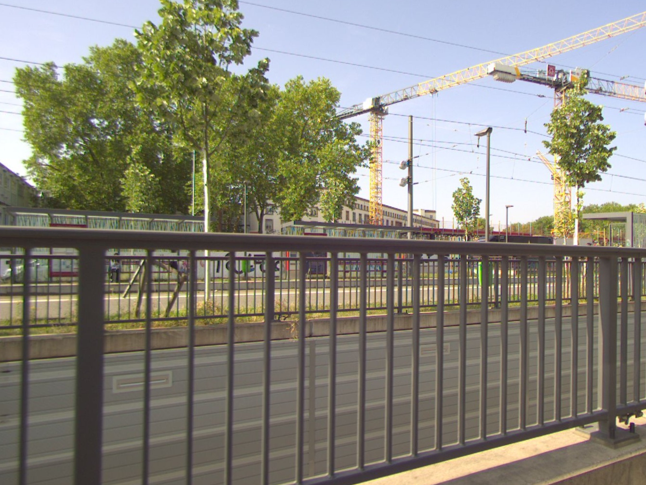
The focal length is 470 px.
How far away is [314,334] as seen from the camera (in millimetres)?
7815

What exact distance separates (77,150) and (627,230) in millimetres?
46627

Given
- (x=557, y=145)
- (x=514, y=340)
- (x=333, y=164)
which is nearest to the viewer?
(x=514, y=340)

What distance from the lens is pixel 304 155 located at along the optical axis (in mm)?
41727

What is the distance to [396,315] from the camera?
28.0 feet

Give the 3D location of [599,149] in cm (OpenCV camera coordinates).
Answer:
(717, -232, 1172)

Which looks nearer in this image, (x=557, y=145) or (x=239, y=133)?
(x=239, y=133)

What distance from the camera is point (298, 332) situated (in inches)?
300

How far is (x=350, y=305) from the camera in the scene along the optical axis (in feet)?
27.4

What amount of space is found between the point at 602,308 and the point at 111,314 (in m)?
6.18

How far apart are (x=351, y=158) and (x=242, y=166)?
914 centimetres

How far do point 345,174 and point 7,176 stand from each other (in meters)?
27.8

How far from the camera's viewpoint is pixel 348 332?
8113 mm

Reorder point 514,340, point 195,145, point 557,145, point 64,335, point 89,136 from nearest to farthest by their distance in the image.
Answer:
point 64,335, point 195,145, point 514,340, point 557,145, point 89,136

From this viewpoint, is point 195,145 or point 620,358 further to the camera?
point 620,358

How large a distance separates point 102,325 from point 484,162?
10.4 m

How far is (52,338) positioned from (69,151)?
46.0 meters

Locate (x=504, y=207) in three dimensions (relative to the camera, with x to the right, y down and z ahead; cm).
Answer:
(1213, -226, 3081)

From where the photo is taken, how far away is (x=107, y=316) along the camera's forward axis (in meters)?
6.80

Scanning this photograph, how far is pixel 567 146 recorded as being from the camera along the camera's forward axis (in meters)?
12.7

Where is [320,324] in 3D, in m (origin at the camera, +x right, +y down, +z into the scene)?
(-0.03, 1.30, 7.92)

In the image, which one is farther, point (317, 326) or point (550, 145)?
point (550, 145)

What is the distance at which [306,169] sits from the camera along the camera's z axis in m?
38.7
